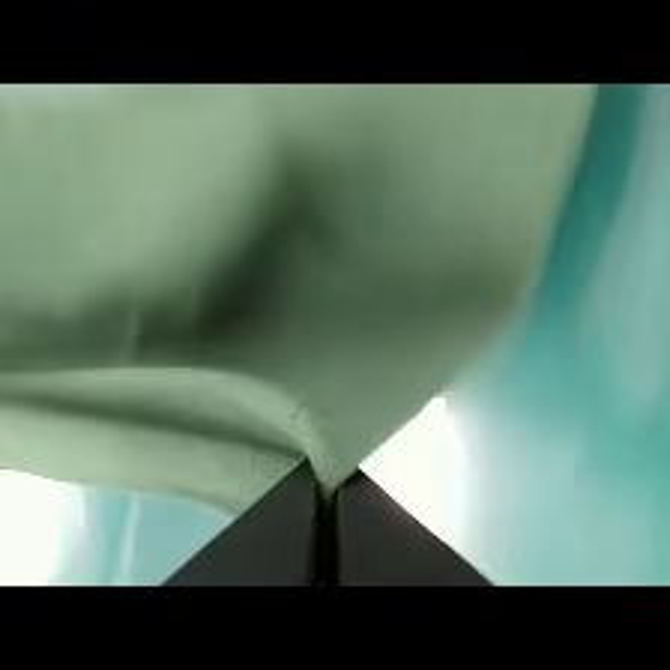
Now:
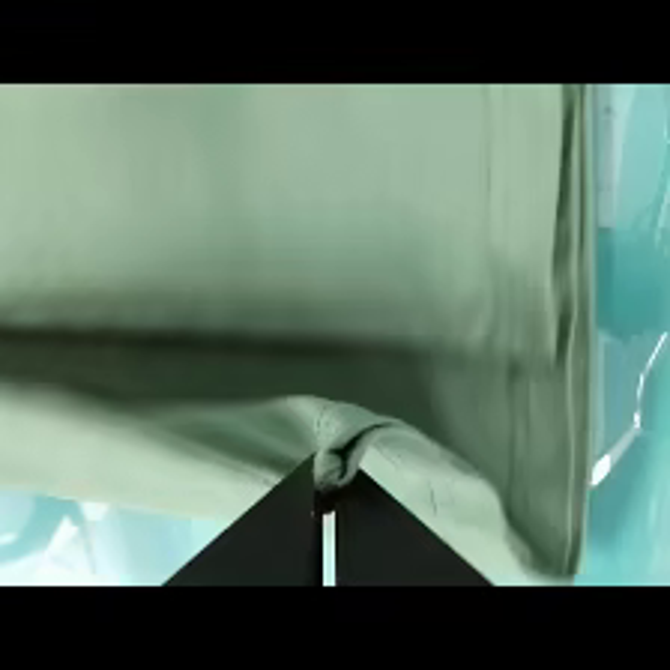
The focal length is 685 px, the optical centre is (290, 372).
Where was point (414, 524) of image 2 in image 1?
on the gripper
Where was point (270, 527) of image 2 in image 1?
on the gripper
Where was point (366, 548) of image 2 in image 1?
on the gripper
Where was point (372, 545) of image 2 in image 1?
on the gripper
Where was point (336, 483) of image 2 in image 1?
on the gripper
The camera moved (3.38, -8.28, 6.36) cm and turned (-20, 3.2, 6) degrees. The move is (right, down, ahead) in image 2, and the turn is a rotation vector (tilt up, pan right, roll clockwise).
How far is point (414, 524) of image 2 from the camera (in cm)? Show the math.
Same point in image 1: it moves with the camera, so can't triangulate
Depth ≈ 12.4 cm
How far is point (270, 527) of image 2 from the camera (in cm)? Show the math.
Same point in image 1: it moves with the camera, so can't triangulate
Depth ≈ 12.3 cm
